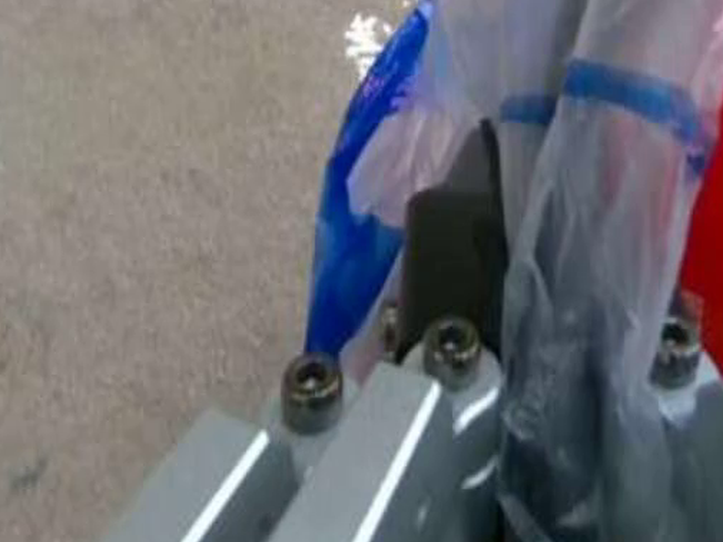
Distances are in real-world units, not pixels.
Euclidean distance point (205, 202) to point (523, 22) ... 29 centimetres.
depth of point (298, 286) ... 39 centimetres.
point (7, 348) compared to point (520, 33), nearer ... Point (520, 33).
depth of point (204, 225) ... 38 centimetres.
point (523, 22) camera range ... 11 centimetres.
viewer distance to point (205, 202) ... 38 centimetres.
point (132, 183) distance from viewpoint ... 37 centimetres.
